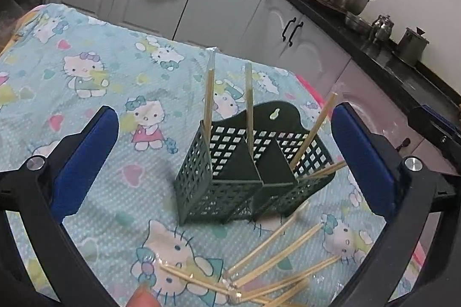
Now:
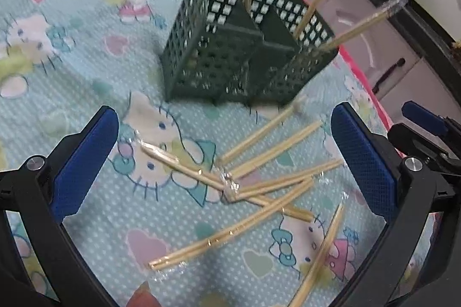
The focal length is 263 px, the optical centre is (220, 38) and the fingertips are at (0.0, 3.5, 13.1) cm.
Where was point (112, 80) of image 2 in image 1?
[132, 211]
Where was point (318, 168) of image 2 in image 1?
[315, 267]
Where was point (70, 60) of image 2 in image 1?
[93, 194]
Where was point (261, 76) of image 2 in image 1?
[264, 201]
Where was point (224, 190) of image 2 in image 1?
[230, 295]
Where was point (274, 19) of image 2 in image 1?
[275, 150]
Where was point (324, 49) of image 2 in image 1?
[322, 175]
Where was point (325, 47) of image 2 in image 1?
[323, 172]
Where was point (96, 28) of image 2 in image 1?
[113, 159]
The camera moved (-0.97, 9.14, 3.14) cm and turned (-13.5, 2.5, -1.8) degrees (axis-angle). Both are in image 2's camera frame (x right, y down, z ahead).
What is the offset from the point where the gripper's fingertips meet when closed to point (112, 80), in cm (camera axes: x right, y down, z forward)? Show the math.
Same point in image 1: (132, 211)
Lens distortion: too large to triangulate
Estimated depth ≈ 24.6 cm
Right of the camera ≈ -10.9 cm
Down from the camera ≈ 4.2 cm
Offset = (right, down, depth) − fingertips = (-10.9, 4.2, 24.6) − (0.0, 3.5, 13.1) = (-10.9, 0.7, 11.5) cm
Between the fingers? no
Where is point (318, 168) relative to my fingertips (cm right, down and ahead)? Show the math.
Same point in image 1: (315, 267)
Lens distortion: too large to triangulate
Estimated depth ≈ 27.3 cm
Right of the camera ≈ 11.7 cm
Down from the camera ≈ 15.6 cm
Offset = (right, down, depth) − fingertips = (11.7, 15.6, 27.3) − (0.0, 3.5, 13.1) = (11.7, 12.1, 14.2) cm
Between the fingers? no
